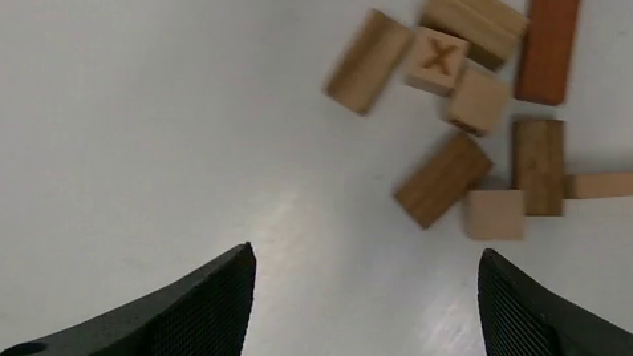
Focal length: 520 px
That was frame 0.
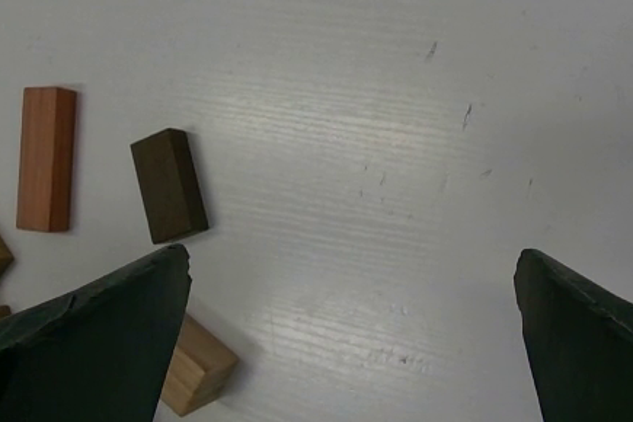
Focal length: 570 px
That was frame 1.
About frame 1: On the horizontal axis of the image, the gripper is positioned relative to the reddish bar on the right.
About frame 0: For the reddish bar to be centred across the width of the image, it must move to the left.
